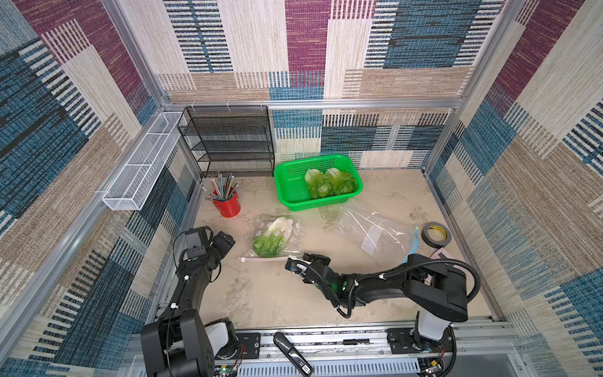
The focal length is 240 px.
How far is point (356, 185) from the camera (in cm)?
106.4
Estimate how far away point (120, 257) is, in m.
0.73
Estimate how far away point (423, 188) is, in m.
1.17
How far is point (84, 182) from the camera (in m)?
0.62
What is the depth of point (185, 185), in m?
1.14
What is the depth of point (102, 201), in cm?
63.1
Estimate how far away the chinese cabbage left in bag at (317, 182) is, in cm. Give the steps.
Endpoints: (312, 168), (322, 197)
Actual span ≈ 14.4 cm
Span in pixels = √((322 − 312)² + (197 − 168)²) = 31 px
Depth = focal length × actual span / span in pixels = 240 × 14.4 / 31 = 111.5 cm
